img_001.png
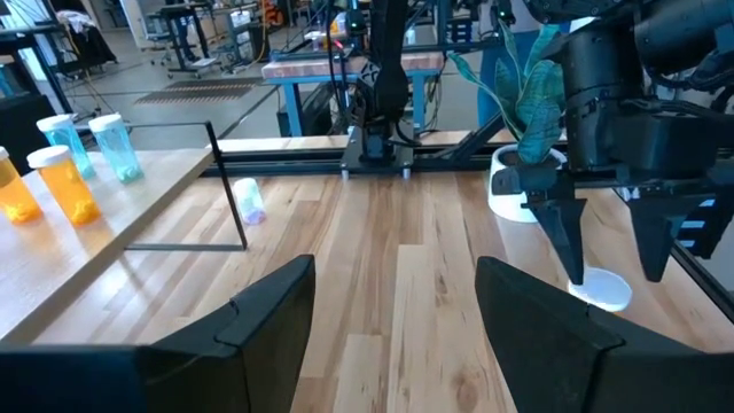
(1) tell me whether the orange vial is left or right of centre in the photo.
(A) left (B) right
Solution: A
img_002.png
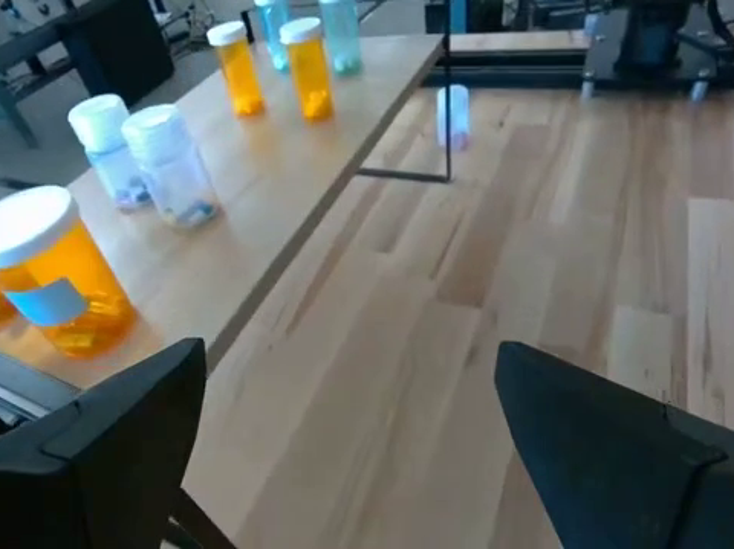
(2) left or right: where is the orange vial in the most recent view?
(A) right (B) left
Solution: B
